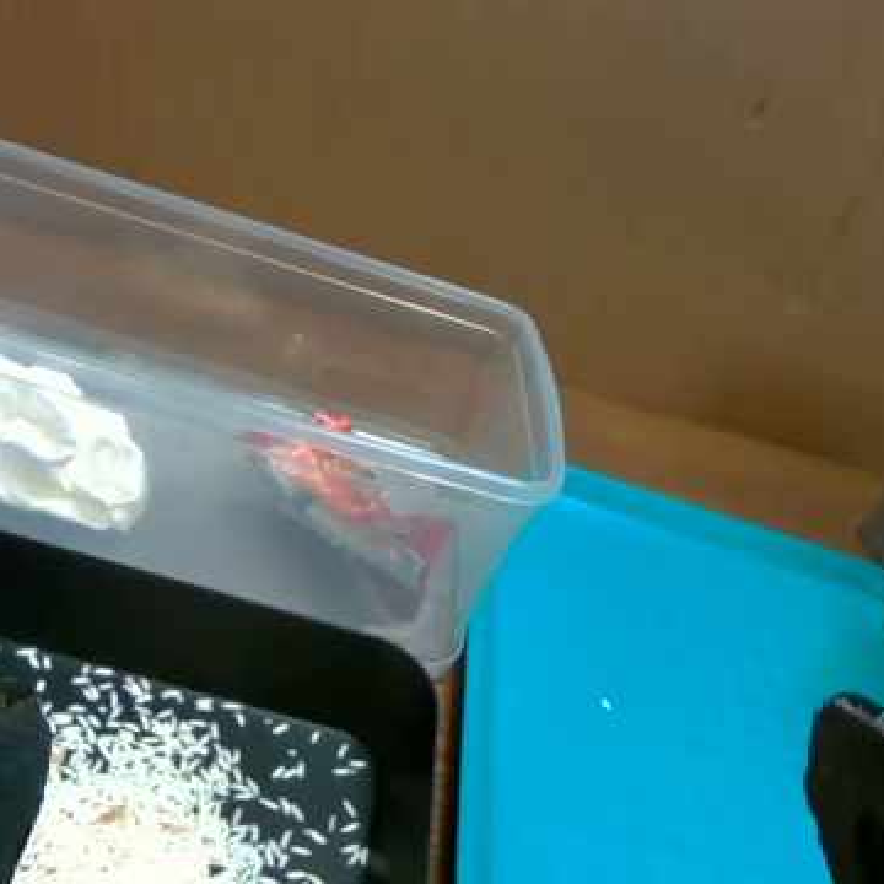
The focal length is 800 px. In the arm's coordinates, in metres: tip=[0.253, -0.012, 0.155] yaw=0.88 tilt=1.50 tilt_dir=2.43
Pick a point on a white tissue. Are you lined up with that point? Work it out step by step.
White tissue: at (45, 453)
Going straight down, the gripper lands: below the image
Gap right in the image ≈ -0.106 m
Gap up in the image ≈ 0.169 m
Image right, in the arm's axes = (cos(yaw), sin(yaw)) = (cos(0.88), sin(0.88)) = (0.637, 0.771)
Image up, in the arm's axes = (-sin(yaw), cos(yaw)) = (-0.771, 0.637)
Move = gap right × image right + gap up × image up = -0.106 × (0.637, 0.771) + 0.169 × (-0.771, 0.637) = (-0.198, 0.026) m
New position = tip + move = (0.253, -0.012) + (-0.198, 0.026) = (0.055, 0.014) m
Length of the move = √((-0.198)² + 0.026²) = 0.200 m
Lined up (within 0.02 m)? 0.200 ≥ 0.02, so no
